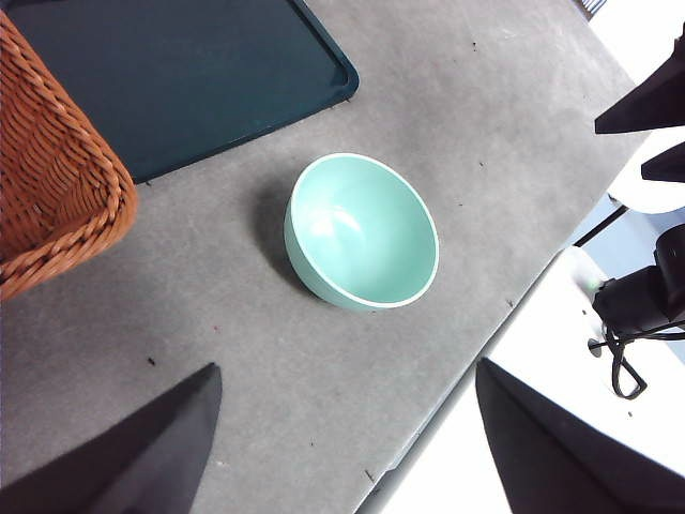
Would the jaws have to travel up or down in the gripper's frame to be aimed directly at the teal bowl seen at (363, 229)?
Down.
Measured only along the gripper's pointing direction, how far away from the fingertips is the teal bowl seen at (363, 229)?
27.8cm.
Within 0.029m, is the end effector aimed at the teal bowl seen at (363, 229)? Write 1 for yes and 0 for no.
0
